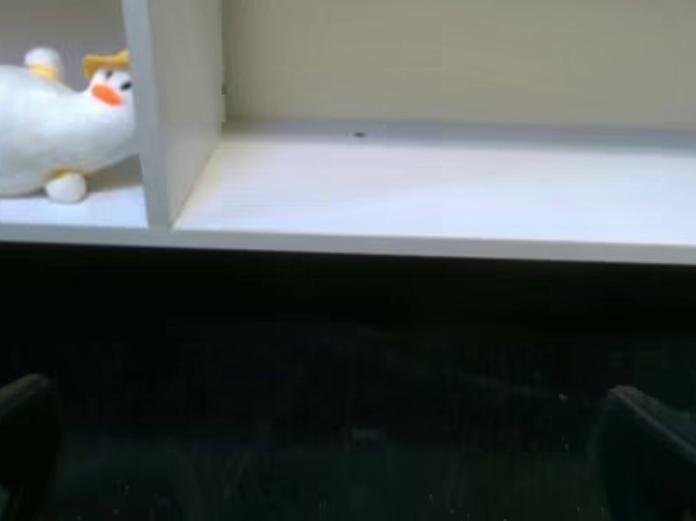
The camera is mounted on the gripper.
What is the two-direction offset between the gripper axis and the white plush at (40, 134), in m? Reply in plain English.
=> The in-plane displacement from the gripper axis to the white plush at (40, 134) amounts to 0.169m to the left and 0.036m down.
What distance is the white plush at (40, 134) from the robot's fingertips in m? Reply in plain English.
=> The Euclidean distance from the gripper fingertips to the white plush at (40, 134) is 0.285m.
